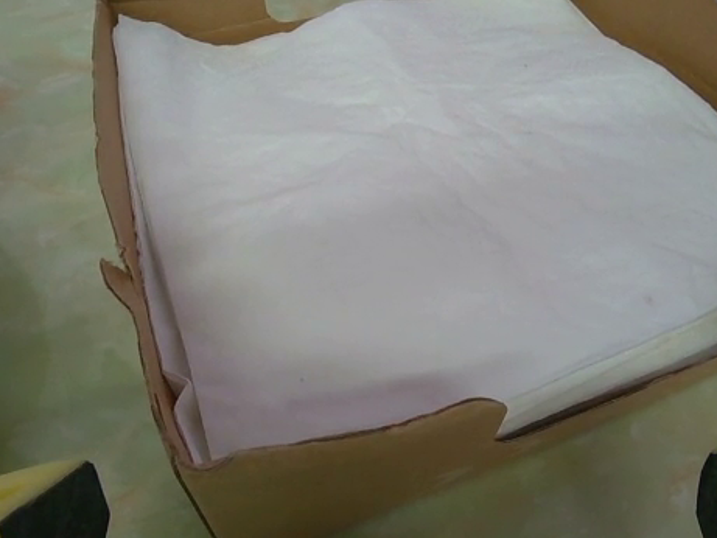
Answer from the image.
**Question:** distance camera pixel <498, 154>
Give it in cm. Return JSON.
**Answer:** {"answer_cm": 19.6}

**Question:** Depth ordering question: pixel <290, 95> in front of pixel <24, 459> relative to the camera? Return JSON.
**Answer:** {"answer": false}

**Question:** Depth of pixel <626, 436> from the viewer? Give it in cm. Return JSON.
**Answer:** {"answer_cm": 16.8}

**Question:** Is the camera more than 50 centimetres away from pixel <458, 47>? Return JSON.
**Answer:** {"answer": false}

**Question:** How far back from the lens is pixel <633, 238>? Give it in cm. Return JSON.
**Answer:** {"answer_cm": 17.2}

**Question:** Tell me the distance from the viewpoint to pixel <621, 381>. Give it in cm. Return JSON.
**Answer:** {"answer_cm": 15.2}

